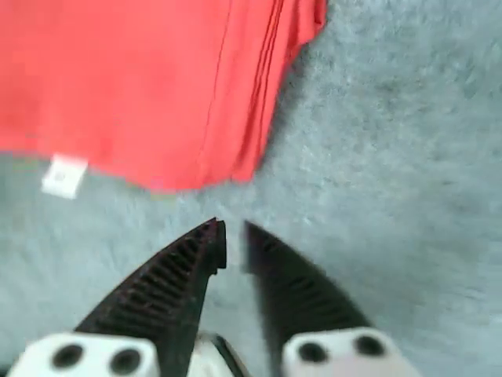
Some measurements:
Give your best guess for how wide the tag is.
0.020 m
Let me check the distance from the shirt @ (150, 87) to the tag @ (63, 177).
0.073 m
